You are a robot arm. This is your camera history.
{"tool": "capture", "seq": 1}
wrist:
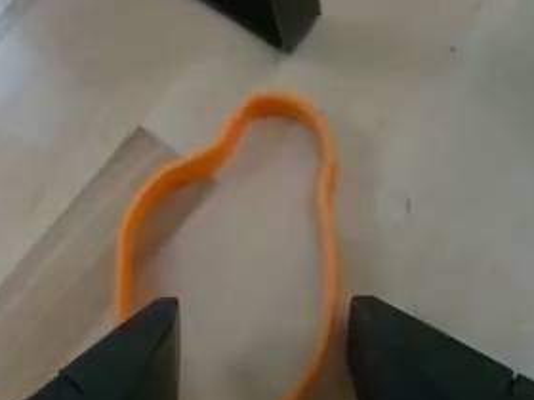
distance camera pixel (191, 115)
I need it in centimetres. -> approx. 13.1 centimetres
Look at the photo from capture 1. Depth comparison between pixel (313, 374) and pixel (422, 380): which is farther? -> pixel (313, 374)
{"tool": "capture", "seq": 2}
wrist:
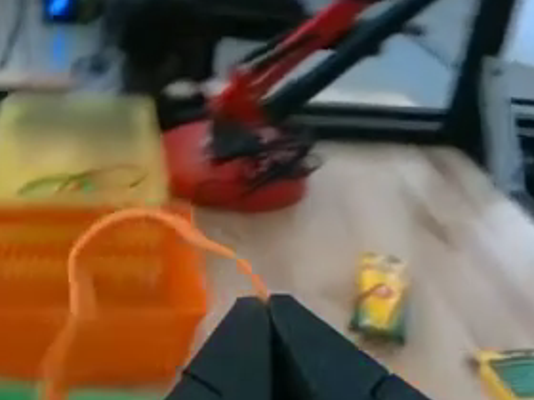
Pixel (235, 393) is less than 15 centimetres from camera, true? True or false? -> true
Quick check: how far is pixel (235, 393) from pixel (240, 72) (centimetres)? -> approx. 52.6 centimetres
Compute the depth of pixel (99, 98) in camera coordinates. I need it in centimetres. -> approx. 56.3 centimetres
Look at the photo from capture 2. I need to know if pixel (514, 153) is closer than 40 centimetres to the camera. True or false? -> false
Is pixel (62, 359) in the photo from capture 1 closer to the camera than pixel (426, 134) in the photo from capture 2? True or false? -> true
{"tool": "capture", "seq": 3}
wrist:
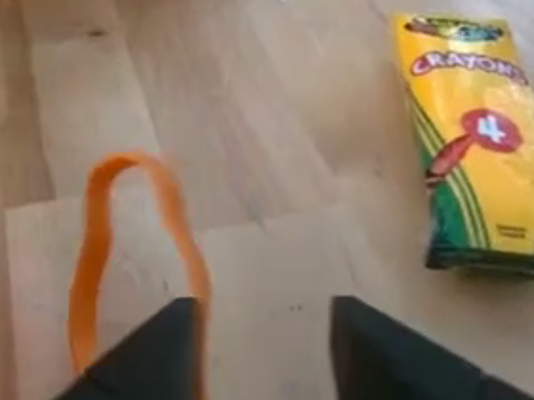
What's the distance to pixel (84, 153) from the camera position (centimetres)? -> approx. 17.0 centimetres
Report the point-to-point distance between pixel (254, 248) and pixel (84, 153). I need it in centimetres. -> approx. 5.7 centimetres
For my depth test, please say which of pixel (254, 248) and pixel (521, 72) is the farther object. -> pixel (521, 72)
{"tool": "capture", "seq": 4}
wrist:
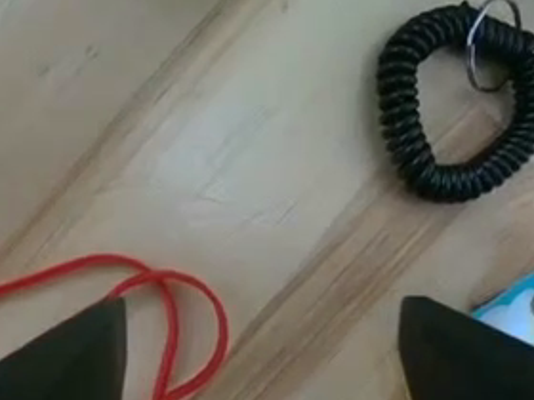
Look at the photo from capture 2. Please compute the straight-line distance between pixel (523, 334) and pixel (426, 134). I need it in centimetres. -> approx. 33.4 centimetres
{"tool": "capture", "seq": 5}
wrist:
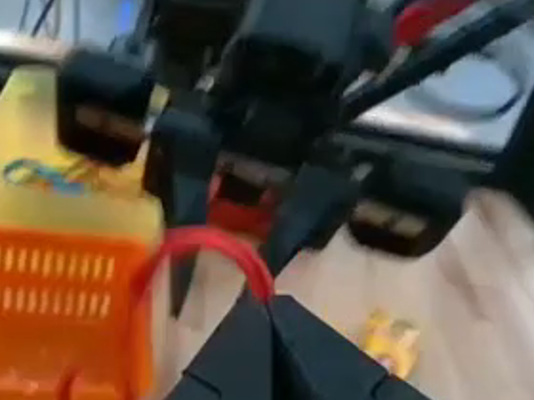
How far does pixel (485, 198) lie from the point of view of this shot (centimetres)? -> approx. 63.7 centimetres
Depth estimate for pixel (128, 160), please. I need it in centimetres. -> approx. 30.5 centimetres
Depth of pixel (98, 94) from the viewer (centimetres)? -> approx. 26.6 centimetres
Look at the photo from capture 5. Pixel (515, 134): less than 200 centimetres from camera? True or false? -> true
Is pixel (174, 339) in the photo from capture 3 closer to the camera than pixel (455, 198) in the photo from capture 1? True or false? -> true
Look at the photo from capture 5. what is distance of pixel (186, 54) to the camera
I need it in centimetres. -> approx. 58.2 centimetres
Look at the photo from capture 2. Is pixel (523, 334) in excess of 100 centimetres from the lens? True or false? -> false
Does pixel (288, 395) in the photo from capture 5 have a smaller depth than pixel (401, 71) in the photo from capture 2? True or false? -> true
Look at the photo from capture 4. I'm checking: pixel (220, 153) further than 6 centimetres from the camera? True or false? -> true
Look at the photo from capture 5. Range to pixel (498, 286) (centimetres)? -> approx. 50.4 centimetres
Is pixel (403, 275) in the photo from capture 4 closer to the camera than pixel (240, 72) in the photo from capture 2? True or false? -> true
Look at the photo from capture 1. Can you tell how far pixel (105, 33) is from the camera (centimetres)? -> approx. 14.1 centimetres
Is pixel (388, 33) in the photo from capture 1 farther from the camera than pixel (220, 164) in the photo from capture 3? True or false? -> false
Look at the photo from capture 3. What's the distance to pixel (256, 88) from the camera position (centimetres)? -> approx. 19.4 centimetres
